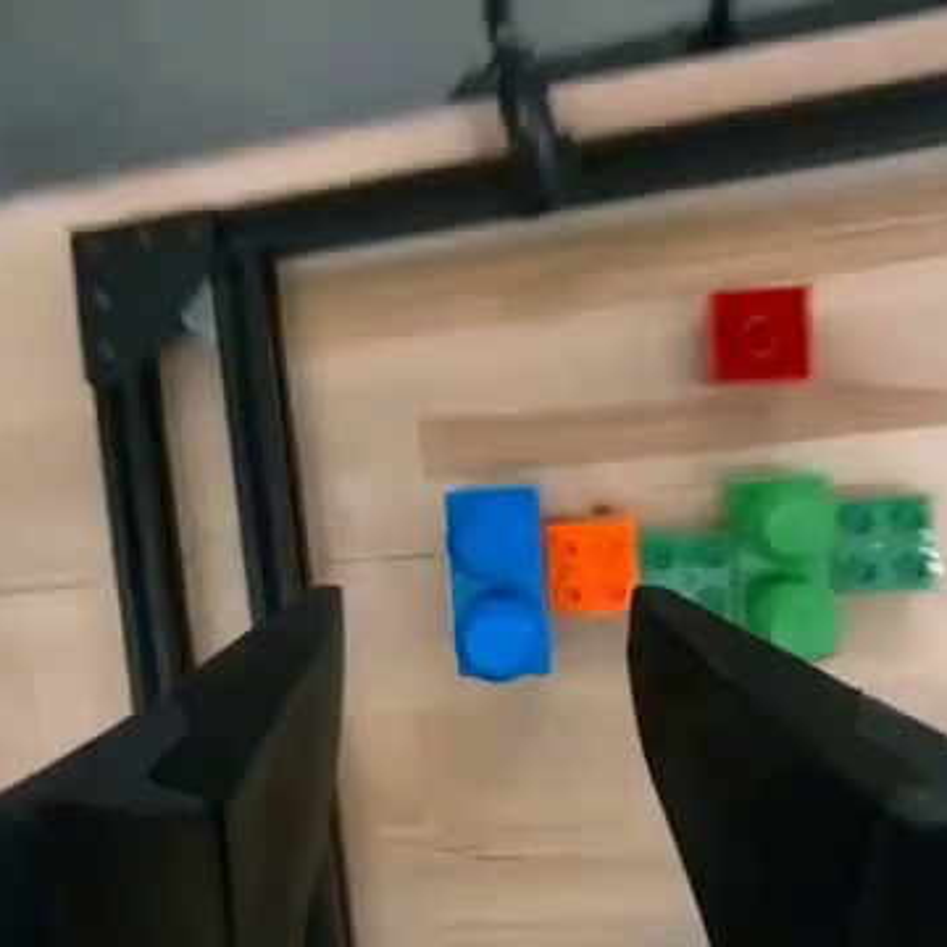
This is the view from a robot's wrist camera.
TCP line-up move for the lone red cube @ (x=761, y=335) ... 10.5 centimetres to the right, then 0.4 centimetres up
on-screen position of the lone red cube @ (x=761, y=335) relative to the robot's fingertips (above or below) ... above
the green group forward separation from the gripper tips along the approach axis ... 15.8 centimetres
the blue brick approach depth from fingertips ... 15.5 centimetres
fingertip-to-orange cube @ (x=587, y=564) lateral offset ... 5.0 centimetres to the right
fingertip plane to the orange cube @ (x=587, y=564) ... 18.1 centimetres
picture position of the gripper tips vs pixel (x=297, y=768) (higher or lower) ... higher
